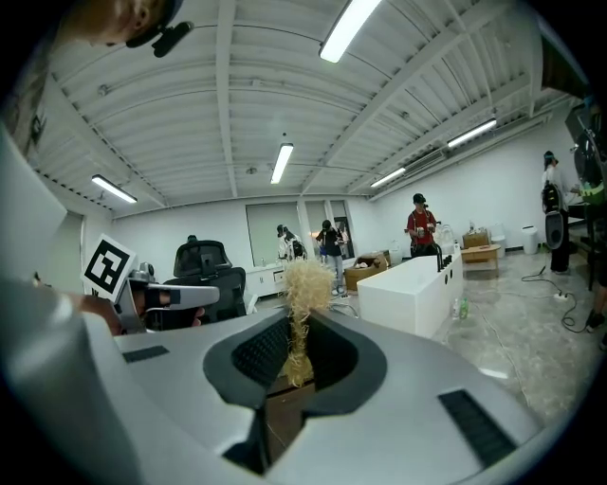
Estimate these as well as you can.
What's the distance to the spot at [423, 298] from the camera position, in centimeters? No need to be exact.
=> Approx. 88 centimeters
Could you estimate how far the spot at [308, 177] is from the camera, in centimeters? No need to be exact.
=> Approx. 354 centimeters
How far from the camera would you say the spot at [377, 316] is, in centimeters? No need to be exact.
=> Approx. 121 centimeters
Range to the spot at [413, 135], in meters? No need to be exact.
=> Approx. 2.12 meters
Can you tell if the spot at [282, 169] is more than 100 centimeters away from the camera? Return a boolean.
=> True
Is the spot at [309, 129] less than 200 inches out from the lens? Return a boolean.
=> True
